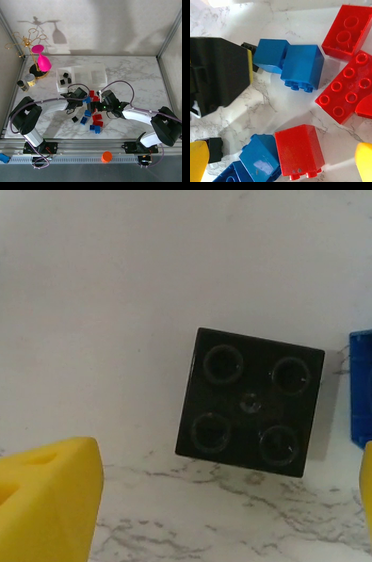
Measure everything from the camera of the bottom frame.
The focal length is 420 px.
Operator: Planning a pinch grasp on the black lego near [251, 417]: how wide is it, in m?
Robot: 0.032 m
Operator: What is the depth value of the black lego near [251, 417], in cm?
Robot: 10.0 cm
